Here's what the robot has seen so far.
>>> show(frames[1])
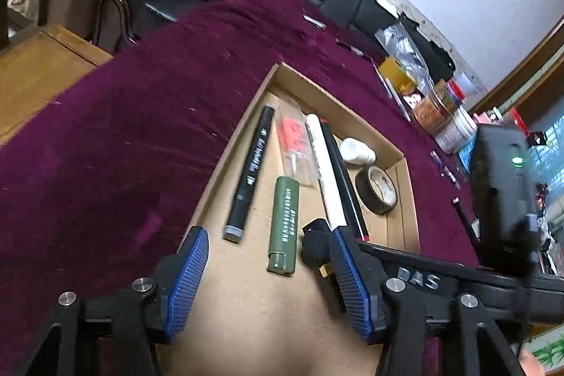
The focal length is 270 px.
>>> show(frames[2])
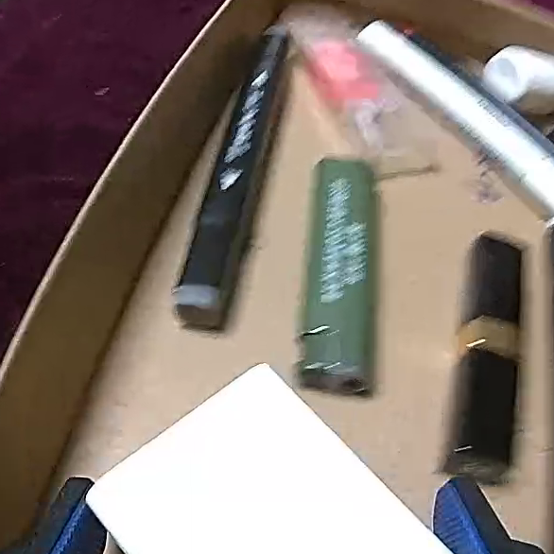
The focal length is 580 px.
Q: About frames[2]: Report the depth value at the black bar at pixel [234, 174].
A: Approx. 6.8 inches.
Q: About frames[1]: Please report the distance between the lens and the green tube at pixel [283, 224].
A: Approx. 7.5 inches.
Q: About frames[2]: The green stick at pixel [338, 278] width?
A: Approx. 0.8 inches.
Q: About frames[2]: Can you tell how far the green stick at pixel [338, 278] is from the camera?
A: Approx. 6.2 inches.
